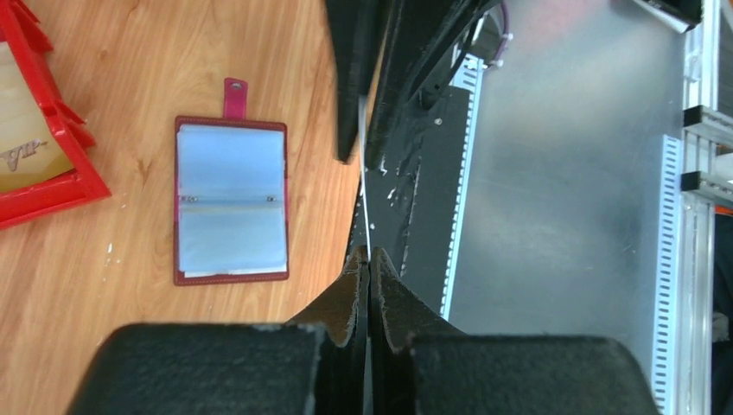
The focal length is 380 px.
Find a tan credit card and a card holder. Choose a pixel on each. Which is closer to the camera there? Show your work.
Tan credit card: at (34, 160), depth ≈ 30.7 cm
Card holder: at (230, 220), depth ≈ 35.2 cm
Compare the depths: 30.7 < 35.2
Closer to the camera: tan credit card
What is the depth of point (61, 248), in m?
0.312
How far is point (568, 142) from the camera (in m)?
0.512
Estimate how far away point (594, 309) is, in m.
0.499
